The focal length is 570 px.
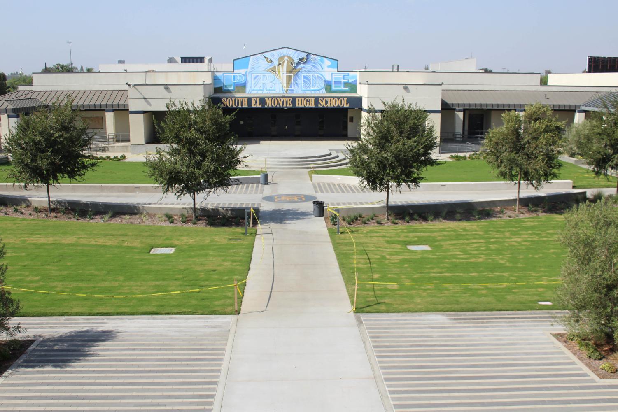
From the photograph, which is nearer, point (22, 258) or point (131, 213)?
point (22, 258)

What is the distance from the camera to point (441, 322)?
15.3 metres

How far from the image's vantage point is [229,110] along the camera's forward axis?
49.8 metres

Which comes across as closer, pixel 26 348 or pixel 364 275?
pixel 26 348

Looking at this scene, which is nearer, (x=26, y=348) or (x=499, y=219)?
(x=26, y=348)

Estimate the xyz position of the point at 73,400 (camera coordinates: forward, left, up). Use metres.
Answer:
(11.46, 4.72, -3.90)

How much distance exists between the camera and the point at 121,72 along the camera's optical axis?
169 feet

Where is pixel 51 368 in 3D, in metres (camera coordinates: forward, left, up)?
(12.70, 5.71, -3.61)

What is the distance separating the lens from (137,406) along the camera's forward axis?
1126 cm

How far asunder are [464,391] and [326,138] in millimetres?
41184

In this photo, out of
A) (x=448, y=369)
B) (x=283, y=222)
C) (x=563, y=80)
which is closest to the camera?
(x=448, y=369)

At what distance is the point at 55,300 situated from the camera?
53.8 ft

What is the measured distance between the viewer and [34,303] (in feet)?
53.0

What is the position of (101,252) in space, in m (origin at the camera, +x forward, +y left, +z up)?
(20.91, 7.59, -1.71)

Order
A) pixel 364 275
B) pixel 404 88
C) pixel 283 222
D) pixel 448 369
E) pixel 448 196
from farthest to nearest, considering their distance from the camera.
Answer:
1. pixel 404 88
2. pixel 448 196
3. pixel 283 222
4. pixel 364 275
5. pixel 448 369

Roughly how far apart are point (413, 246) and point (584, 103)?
3675 cm

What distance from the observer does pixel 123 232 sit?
23.6 meters

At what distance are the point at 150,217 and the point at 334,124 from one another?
95.0 ft

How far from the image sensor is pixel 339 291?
685 inches

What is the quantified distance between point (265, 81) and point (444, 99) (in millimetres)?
15831

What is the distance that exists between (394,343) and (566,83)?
60.7 metres

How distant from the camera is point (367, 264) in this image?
19.8m

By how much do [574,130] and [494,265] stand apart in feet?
87.6
